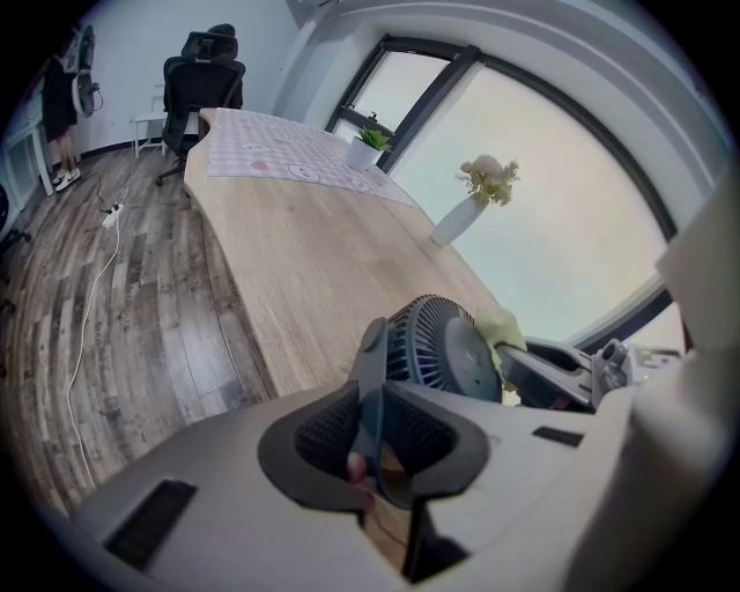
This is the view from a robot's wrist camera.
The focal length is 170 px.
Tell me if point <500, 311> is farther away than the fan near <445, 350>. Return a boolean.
True

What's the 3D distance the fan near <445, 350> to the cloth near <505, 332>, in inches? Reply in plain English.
The direct distance between the fan near <445, 350> and the cloth near <505, 332> works out to 3.1 inches.

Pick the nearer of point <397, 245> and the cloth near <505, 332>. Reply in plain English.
Between point <397, 245> and the cloth near <505, 332>, the one closer to the camera is the cloth near <505, 332>.

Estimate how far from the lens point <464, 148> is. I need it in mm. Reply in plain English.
The z-distance from the camera to point <464, 148> is 801 millimetres.

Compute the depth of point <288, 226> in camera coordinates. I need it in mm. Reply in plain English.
The distance from the camera to point <288, 226> is 234 millimetres.

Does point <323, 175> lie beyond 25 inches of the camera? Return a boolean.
False

